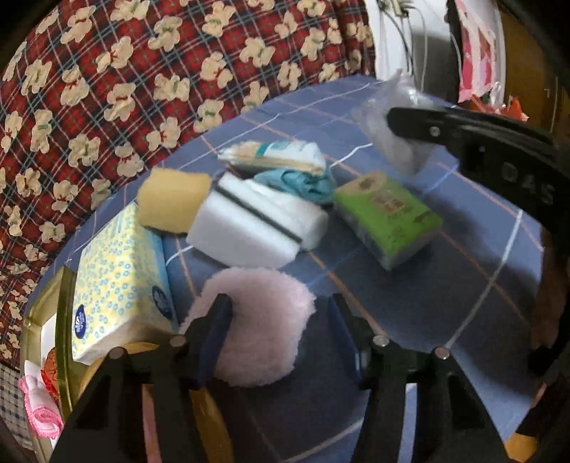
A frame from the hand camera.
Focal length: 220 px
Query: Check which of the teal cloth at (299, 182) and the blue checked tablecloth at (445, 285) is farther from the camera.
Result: the teal cloth
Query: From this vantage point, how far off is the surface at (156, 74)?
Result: 24.8 cm
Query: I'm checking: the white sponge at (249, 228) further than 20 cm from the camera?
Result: no
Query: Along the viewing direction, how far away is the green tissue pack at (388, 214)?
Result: 12.4 cm
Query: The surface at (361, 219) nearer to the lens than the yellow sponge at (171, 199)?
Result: yes
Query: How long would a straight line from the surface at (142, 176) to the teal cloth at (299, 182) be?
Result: 33.7 cm
